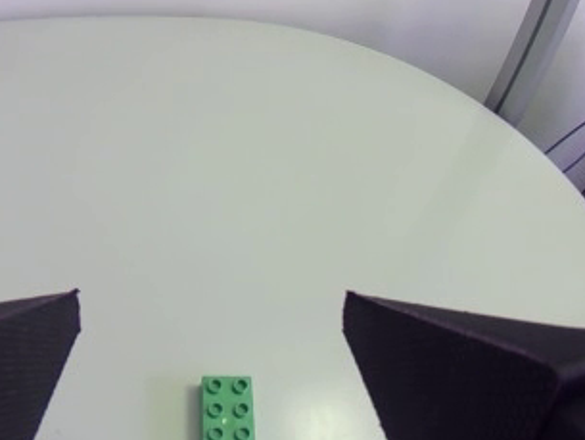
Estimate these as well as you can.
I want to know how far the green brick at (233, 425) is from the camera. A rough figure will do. ~24 centimeters
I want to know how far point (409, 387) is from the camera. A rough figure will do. ~9 centimeters
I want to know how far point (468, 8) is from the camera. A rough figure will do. ~75 centimeters
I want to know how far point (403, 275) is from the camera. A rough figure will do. ~37 centimeters
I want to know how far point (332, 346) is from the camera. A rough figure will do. ~31 centimeters
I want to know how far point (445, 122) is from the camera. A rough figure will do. ~58 centimeters
